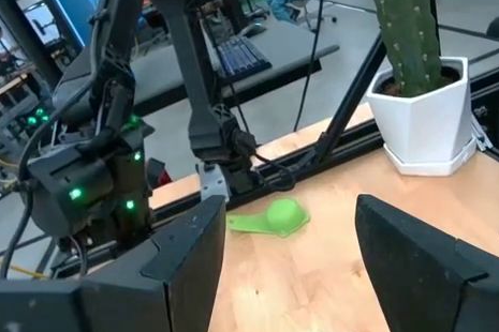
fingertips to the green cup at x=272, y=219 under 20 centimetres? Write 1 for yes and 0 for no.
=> 0
